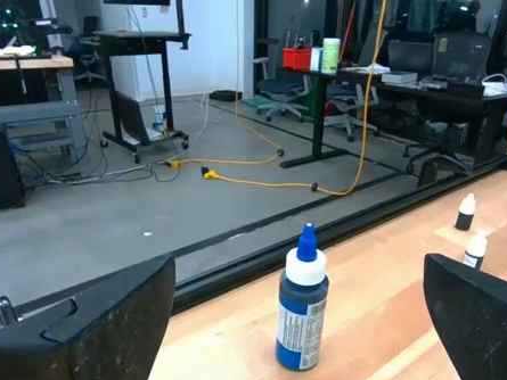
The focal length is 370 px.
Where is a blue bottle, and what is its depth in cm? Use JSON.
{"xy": [301, 307], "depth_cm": 25.0}
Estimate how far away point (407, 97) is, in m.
2.431
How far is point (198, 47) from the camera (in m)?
4.427
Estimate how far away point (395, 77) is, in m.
2.212
